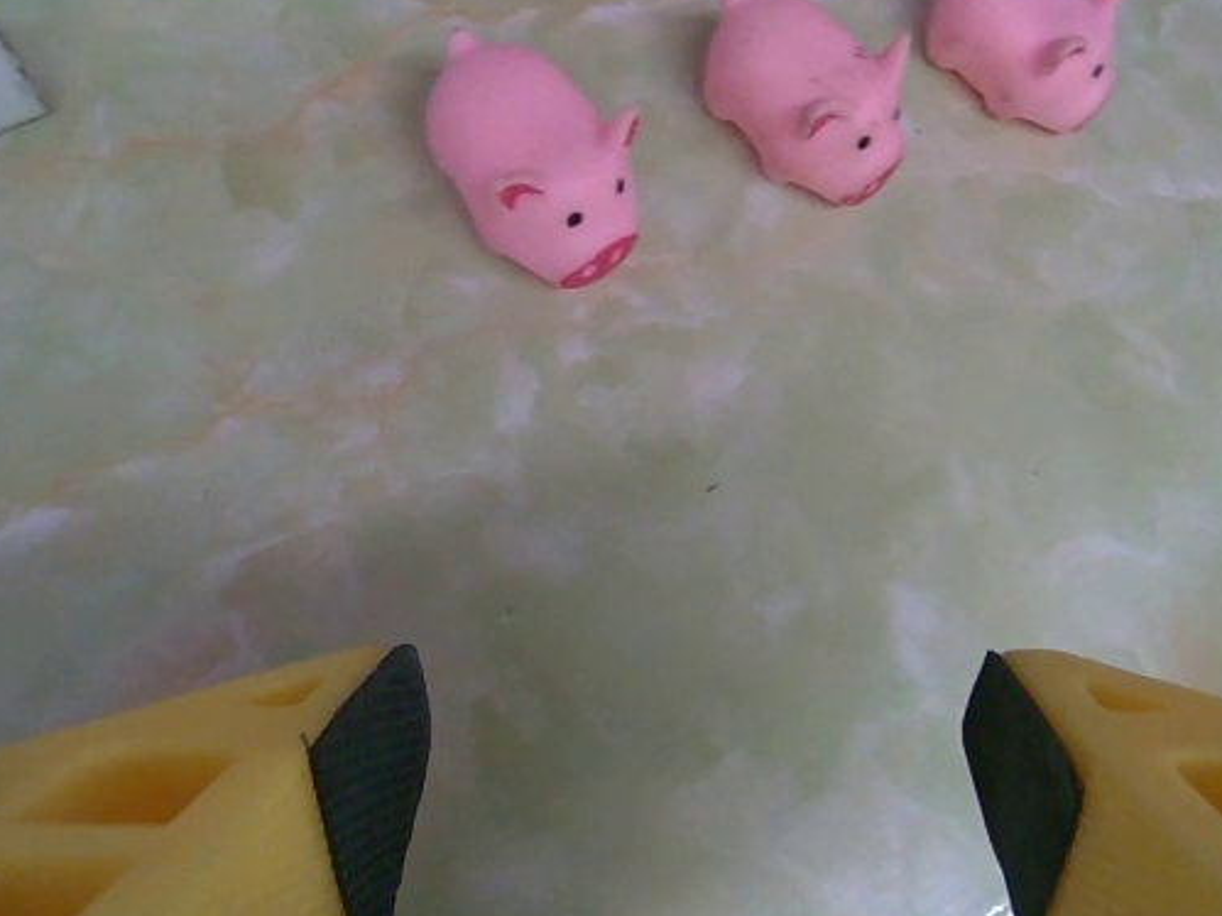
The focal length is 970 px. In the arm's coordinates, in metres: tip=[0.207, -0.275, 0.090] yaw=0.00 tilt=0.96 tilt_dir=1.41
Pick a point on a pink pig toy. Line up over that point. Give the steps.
Pink pig toy: at (535, 165)
Spot straight below the gripper: (601, 691)
Gap right in the picture ≈ -0.020 m
Gap up in the picture ≈ 0.084 m
Picture right, in the arm's axes = (cos(yaw), sin(yaw)) = (cos(0.00), sin(0.00)) = (1.000, 0.000)
Picture up, in the arm's axes = (-sin(yaw), cos(yaw)) = (0.000, 1.000)
Move = gap right * picture right + gap up * picture up = -0.020 * (1.000, 0.000) + 0.084 * (0.000, 1.000) = (-0.020, 0.084) m
Goal = tip + move = (0.207, -0.275) + (-0.020, 0.084) = (0.187, -0.191) m
Distance to move = sqrt((-0.020)^2 + 0.084^2) = 0.086 m
Lined up before moving (within 0.02 m)? 0.086 >= 0.02, so no
